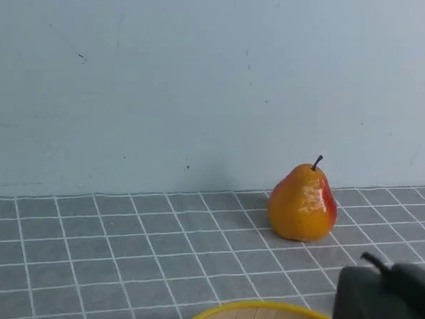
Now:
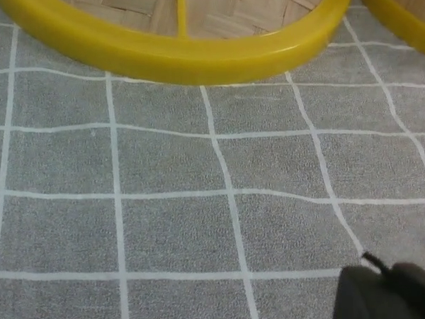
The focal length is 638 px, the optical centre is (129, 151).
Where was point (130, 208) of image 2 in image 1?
out of view
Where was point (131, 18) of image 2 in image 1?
out of view
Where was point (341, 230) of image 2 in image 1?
out of view
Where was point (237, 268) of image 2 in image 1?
out of view
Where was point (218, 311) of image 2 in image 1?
out of view
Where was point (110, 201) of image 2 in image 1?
out of view
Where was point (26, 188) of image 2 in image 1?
out of view
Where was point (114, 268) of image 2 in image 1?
out of view
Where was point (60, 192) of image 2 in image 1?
out of view
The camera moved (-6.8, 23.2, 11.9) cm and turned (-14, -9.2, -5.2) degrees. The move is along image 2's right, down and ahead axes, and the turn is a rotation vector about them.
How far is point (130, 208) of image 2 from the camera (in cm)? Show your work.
Match in image 1: out of view, so can't triangulate
Depth by eye ≈ 26.5 cm
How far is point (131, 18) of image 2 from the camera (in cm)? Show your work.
Match in image 1: out of view, so can't triangulate
Depth by eye ≈ 33.0 cm
